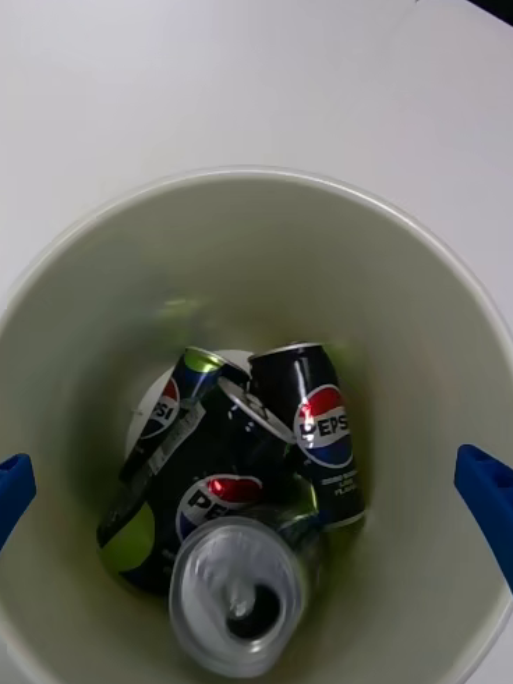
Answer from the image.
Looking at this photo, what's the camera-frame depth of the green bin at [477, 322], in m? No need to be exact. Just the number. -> 0.22
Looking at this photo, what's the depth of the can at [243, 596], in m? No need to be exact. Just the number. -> 0.24
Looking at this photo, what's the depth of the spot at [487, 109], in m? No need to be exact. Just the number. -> 0.51
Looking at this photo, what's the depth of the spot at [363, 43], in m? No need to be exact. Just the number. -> 0.52
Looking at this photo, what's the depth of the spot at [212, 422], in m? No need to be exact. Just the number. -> 0.29
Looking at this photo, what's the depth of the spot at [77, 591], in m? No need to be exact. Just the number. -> 0.22
